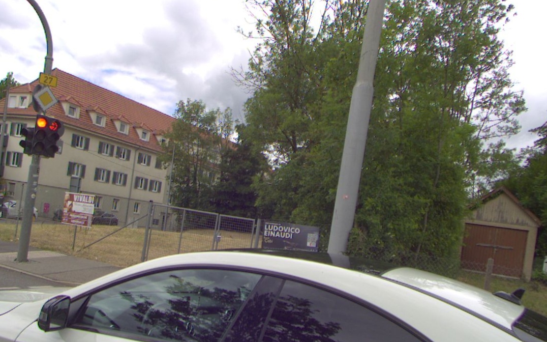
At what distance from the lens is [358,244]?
9547 millimetres

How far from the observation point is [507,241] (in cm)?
2247

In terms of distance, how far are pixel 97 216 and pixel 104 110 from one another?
4775cm

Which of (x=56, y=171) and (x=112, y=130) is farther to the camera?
(x=112, y=130)

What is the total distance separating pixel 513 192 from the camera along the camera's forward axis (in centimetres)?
2369

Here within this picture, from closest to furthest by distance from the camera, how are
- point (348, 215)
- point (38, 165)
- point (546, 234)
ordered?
point (348, 215), point (546, 234), point (38, 165)

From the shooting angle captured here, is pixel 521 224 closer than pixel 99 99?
Yes

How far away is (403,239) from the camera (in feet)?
37.0

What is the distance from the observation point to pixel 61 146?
11.6 m

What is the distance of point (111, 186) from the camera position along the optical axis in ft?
184

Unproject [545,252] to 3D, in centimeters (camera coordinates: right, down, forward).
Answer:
(1357, 402, 2636)

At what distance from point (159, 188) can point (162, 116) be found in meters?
11.5

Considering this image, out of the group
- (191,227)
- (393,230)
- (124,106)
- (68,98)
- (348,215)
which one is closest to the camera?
(348,215)

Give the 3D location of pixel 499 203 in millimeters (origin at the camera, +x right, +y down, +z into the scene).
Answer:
(9716, 1438, 22747)

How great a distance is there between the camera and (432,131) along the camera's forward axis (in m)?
12.1

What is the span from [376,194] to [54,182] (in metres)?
45.1

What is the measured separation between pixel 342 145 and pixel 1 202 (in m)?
11.0

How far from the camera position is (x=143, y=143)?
60.4 metres

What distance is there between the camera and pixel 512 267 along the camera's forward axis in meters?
22.3

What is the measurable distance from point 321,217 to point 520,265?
41.9ft

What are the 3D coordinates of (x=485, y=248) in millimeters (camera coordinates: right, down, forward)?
(9218, 3292, 22736)

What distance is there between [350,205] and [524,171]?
17837 millimetres

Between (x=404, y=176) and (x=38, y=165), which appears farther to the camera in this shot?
(x=38, y=165)
